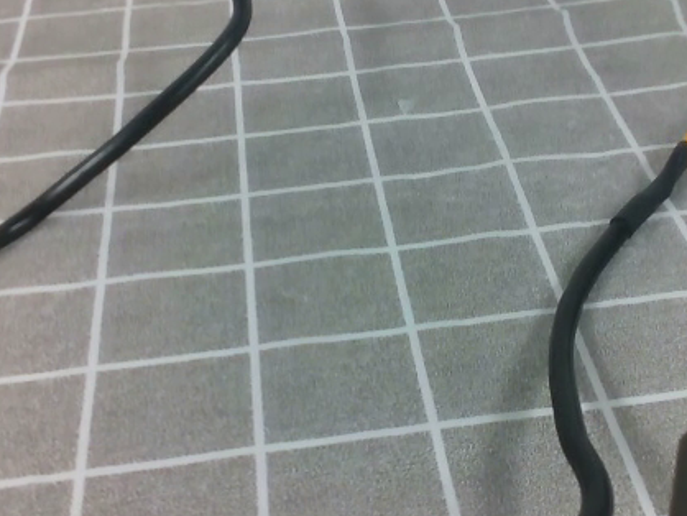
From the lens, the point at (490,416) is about 27.3 cm away.
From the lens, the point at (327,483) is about 26.3 cm away.
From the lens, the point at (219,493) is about 26.6 cm away.
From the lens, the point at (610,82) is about 38.7 cm away.
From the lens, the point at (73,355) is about 31.1 cm away.
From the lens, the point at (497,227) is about 33.1 cm away.
